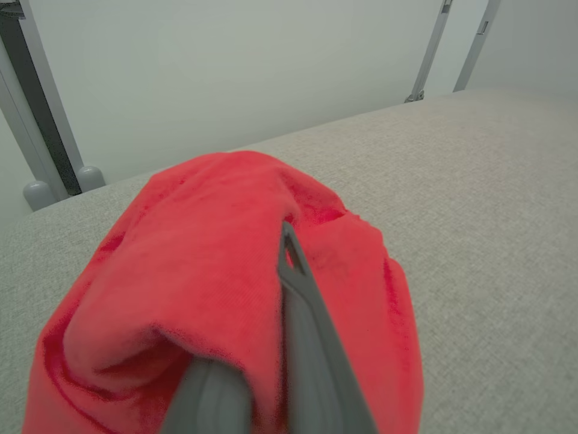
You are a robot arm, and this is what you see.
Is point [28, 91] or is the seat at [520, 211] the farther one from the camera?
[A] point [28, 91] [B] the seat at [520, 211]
[A] point [28, 91]
